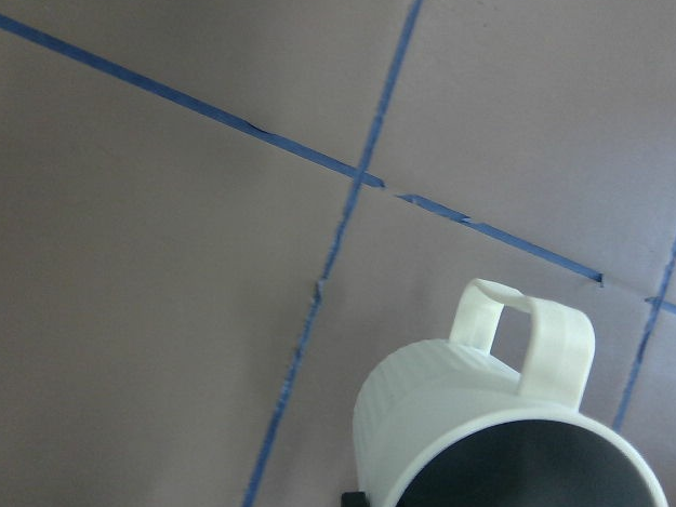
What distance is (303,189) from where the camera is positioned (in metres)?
0.459

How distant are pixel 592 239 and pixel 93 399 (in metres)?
0.523

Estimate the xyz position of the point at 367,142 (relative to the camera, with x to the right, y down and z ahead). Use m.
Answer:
(0.027, -0.105, 0.472)

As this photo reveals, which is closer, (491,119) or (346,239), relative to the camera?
(346,239)

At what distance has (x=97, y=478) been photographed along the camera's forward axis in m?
0.428

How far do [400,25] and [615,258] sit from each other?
1.150 ft

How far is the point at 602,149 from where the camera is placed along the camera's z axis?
0.550 meters

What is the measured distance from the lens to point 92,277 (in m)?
0.414

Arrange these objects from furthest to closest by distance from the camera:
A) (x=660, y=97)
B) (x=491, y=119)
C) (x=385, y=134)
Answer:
(x=660, y=97) → (x=491, y=119) → (x=385, y=134)

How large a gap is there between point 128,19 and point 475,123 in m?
0.327

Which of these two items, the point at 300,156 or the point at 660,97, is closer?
the point at 300,156

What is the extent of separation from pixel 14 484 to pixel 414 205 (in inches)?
16.66

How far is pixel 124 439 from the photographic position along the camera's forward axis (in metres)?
0.432

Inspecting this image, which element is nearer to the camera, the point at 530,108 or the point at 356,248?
the point at 356,248

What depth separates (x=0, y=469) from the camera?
1.330 ft

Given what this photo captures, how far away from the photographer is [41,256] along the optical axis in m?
0.402

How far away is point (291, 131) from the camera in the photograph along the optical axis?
451mm

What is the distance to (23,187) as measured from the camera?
15.53 inches

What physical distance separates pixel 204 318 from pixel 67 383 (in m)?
0.121

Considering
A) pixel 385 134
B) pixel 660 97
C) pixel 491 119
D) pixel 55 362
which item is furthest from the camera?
pixel 660 97

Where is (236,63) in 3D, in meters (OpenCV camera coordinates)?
(-0.087, -0.164, 0.433)

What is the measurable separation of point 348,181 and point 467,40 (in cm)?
18.4

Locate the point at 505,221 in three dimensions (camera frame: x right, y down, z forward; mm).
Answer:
(174, -34, 523)
